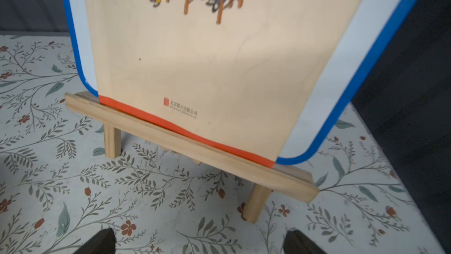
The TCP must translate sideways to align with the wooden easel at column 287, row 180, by 0.06 meters right.
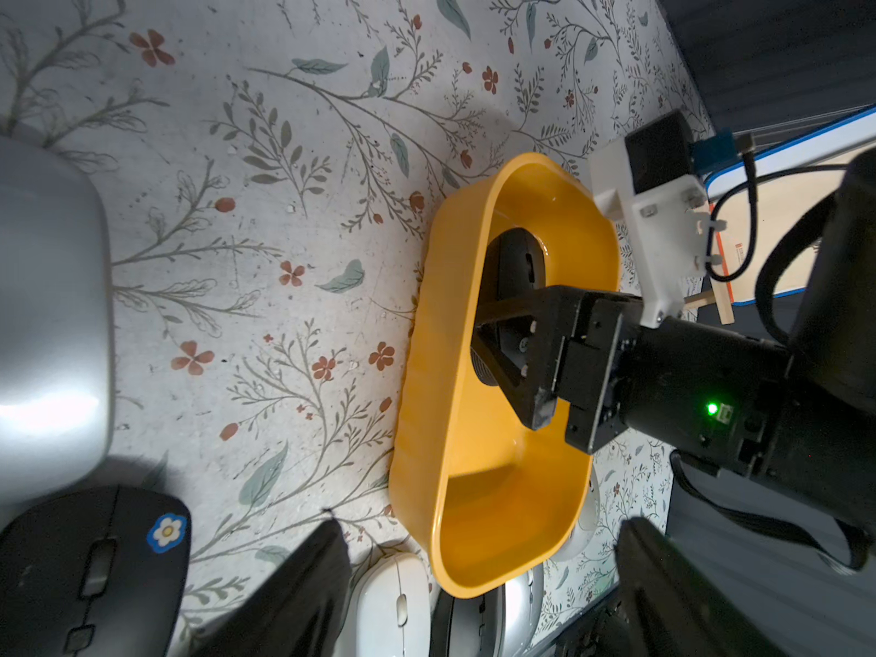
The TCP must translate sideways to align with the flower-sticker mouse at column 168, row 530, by 0.12 meters left.
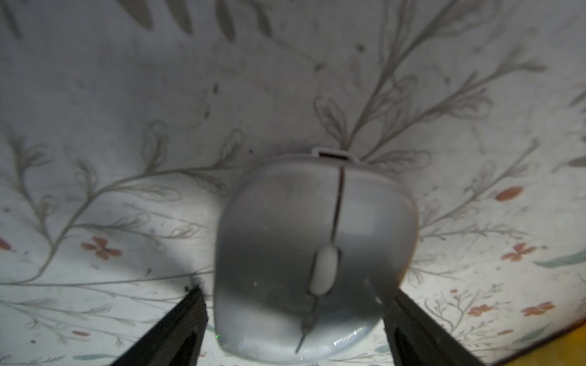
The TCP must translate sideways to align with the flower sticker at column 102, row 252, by 0.07 meters left.
